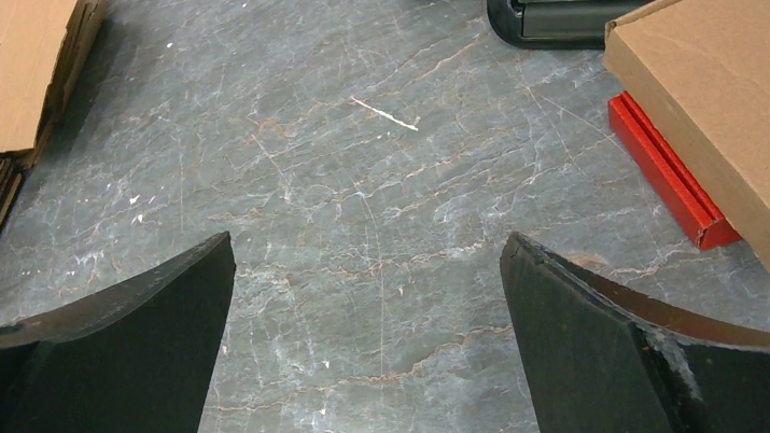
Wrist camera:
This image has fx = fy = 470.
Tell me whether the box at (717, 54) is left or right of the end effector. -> right
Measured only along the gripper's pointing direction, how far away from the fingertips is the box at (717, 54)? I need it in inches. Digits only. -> 3.5
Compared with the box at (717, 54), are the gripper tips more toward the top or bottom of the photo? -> bottom
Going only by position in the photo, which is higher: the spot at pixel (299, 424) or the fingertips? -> the fingertips
